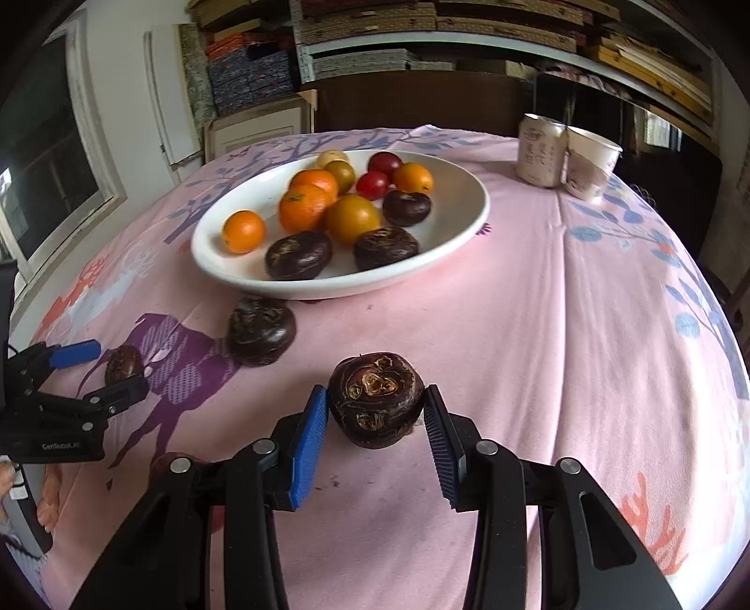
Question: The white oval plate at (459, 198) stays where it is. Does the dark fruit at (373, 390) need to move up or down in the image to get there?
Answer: up

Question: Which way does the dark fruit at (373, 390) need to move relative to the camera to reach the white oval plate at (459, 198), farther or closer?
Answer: farther

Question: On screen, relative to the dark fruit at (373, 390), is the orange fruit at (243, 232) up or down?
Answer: up

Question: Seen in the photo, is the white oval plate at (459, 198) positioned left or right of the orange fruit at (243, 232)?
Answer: right

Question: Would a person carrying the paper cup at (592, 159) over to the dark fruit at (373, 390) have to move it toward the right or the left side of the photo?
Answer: left

